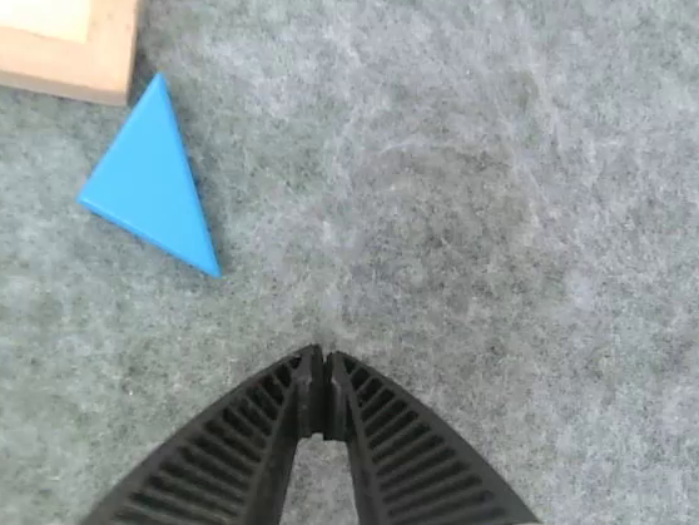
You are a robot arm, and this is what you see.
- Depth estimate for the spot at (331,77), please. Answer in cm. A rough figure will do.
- 16 centimetres
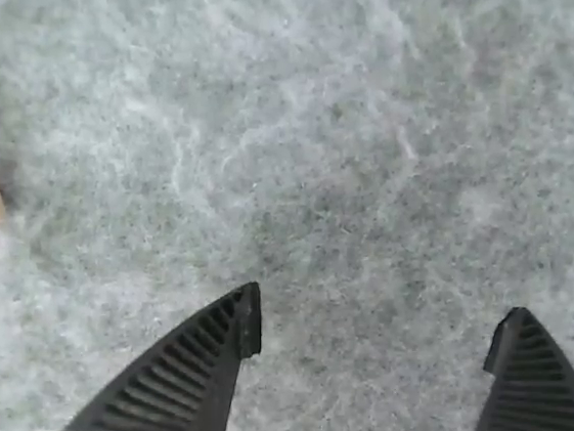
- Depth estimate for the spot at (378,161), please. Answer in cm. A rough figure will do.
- 14 centimetres
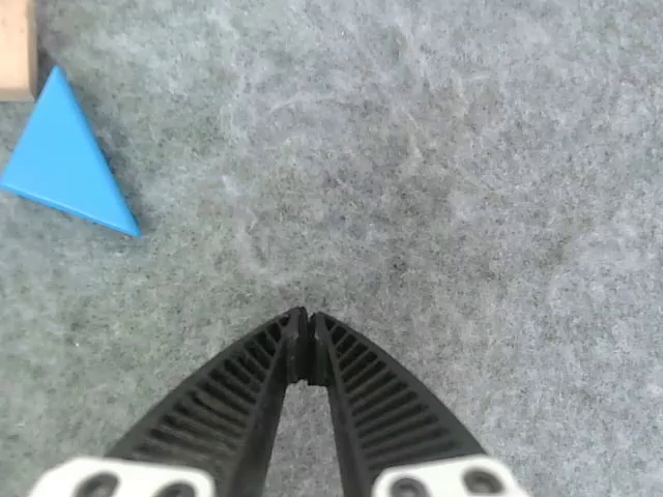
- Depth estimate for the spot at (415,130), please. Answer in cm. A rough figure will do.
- 17 centimetres
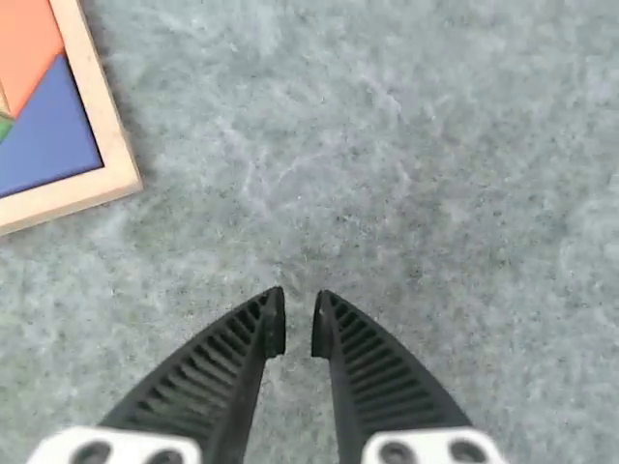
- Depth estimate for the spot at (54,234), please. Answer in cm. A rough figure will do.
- 17 centimetres
